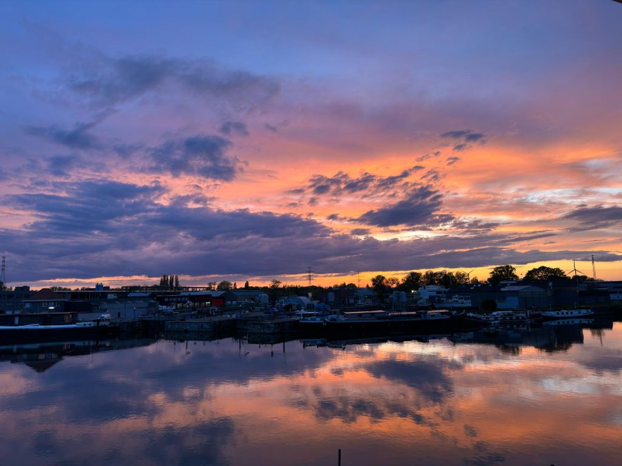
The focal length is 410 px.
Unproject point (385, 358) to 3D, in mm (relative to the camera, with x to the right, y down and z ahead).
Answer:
(10974, 18588, 60000)

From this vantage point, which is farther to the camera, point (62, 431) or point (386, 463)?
point (62, 431)

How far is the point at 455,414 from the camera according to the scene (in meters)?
34.3

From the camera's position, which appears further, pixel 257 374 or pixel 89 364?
pixel 89 364

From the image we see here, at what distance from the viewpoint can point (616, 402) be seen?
121 ft

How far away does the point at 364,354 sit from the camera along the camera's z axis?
212 feet

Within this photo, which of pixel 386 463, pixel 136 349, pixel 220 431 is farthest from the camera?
pixel 136 349

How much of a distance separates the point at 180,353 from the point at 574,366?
5790 centimetres

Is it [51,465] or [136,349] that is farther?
[136,349]

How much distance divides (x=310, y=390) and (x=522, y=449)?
2085 centimetres

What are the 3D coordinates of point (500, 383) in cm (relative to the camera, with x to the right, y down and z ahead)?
(2039, 1627, 4384)

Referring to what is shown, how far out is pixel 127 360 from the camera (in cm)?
6219

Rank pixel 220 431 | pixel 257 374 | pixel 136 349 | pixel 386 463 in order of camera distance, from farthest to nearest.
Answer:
pixel 136 349, pixel 257 374, pixel 220 431, pixel 386 463

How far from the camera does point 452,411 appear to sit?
115 ft

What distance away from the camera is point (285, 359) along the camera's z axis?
6047 centimetres

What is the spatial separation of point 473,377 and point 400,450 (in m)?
23.3

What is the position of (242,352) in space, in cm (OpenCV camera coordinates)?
(-1146, 1984, 6762)

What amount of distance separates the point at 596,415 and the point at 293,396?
1031 inches

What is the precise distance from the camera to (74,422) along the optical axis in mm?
34281

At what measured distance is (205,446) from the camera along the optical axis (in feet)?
94.6

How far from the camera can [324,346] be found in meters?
74.1

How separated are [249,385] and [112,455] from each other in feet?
60.0

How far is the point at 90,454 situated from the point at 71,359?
4286cm
